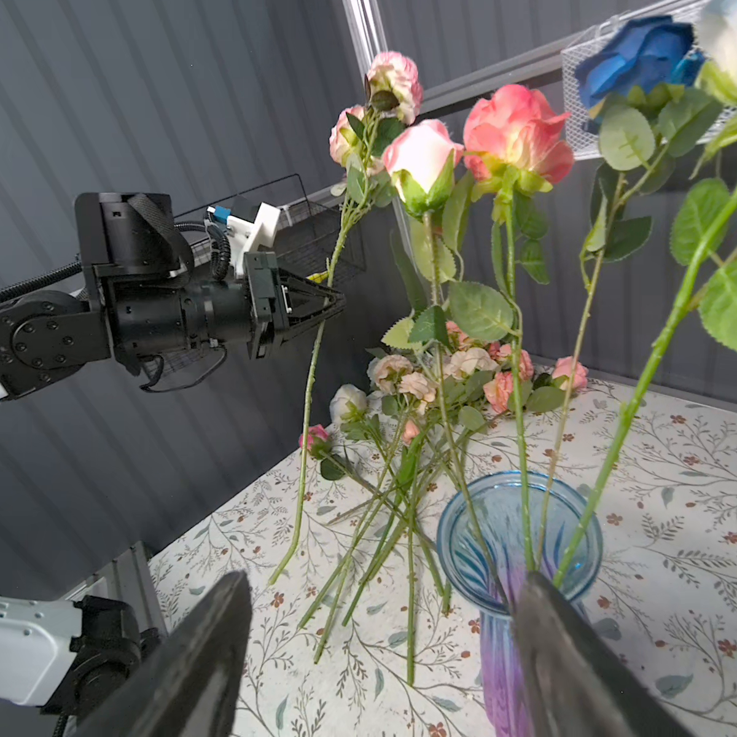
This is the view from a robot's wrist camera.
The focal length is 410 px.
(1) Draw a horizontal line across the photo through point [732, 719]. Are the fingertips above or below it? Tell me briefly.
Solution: In the photo, the fingertips are above point [732, 719].
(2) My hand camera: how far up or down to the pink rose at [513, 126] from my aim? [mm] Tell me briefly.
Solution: Looks like 93 millimetres up.
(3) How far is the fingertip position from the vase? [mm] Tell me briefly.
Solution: 223 millimetres from the fingertips.
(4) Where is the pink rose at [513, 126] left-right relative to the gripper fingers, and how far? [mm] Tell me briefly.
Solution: About 94 millimetres right, I think.
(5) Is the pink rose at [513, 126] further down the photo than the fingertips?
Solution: No.
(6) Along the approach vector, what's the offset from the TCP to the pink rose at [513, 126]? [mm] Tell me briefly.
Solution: About 263 millimetres, forward only.
